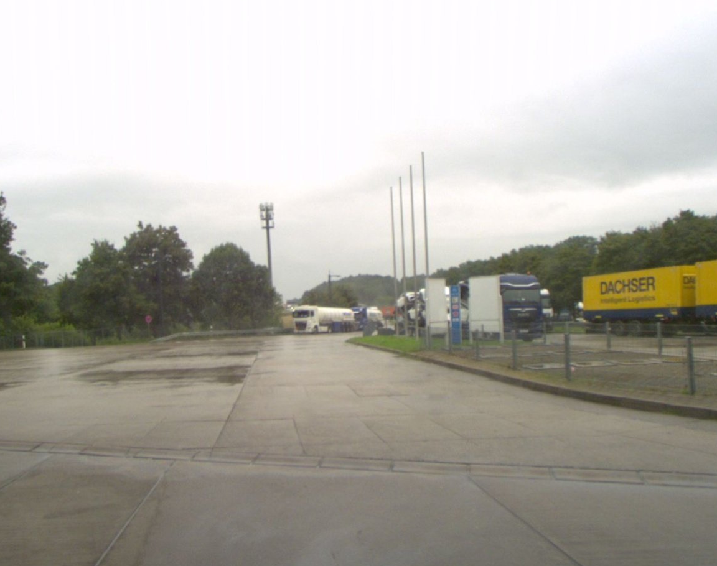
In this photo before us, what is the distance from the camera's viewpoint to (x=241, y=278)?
62765 mm

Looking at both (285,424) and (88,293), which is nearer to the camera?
(285,424)

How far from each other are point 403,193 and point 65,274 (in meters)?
38.9

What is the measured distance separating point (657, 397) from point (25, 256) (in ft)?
158

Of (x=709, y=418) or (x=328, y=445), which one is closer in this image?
(x=328, y=445)

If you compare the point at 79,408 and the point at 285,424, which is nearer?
the point at 285,424

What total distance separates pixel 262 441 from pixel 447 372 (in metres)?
9.88

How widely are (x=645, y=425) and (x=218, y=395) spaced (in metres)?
8.10

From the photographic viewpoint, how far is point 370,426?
8.66 metres

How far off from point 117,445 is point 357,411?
14.1ft

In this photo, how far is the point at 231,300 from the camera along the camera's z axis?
6261cm

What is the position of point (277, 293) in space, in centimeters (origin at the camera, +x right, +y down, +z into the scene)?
(-1021, 141, 6649)

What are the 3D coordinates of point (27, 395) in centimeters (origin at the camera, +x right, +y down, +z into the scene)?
(-817, 274, 1274)

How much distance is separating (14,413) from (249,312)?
58055 mm

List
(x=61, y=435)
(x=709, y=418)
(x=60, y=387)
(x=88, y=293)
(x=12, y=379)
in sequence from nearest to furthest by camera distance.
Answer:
(x=61, y=435) < (x=709, y=418) < (x=60, y=387) < (x=12, y=379) < (x=88, y=293)

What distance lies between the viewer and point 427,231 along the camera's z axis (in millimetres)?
30009

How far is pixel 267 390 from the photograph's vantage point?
13.2 m

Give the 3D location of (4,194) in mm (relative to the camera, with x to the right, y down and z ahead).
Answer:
(-29053, -7197, 43336)

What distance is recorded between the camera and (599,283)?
38912mm

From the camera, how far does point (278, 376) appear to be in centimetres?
1628

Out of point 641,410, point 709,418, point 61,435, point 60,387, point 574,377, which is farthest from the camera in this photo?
point 60,387

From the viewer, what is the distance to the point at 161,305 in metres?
55.2

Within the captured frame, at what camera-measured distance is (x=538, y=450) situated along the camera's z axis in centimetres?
693
